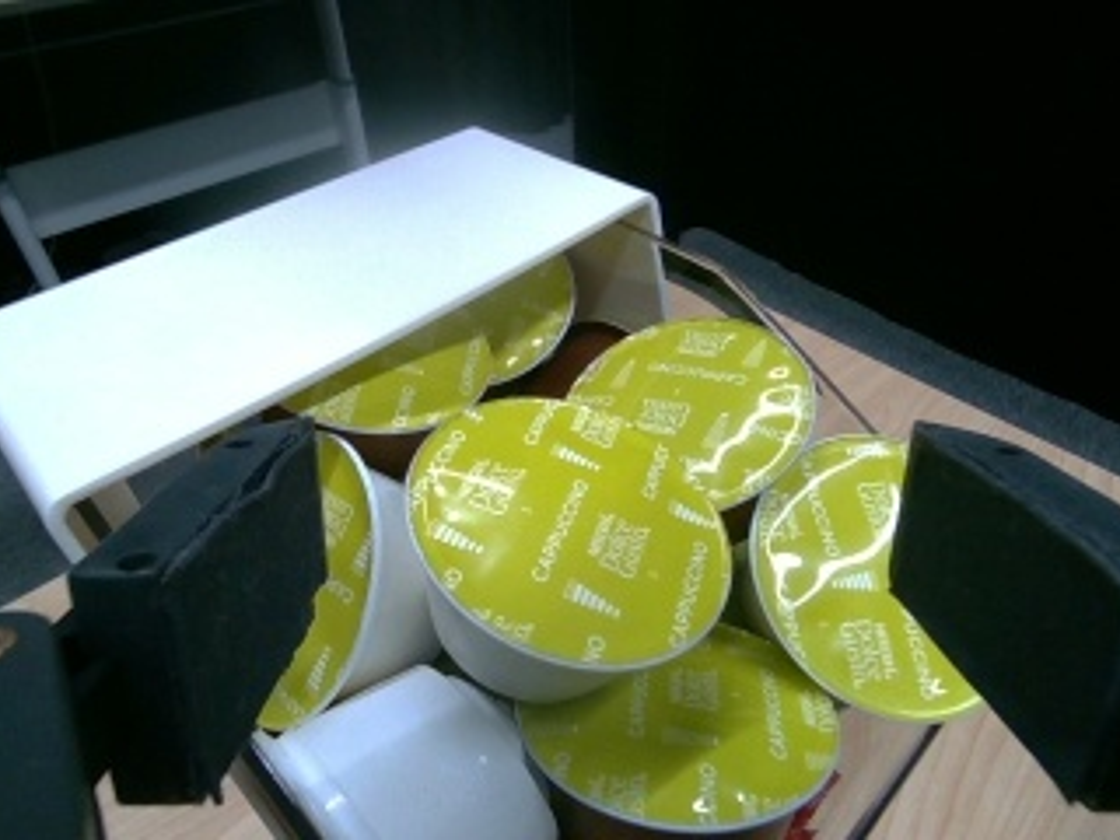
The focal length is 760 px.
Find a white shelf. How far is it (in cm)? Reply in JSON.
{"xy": [267, 299], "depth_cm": 14.8}
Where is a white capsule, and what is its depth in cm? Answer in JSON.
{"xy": [397, 771], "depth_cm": 11.0}
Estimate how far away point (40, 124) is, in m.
1.57
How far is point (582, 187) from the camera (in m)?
0.18
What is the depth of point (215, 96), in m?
1.69
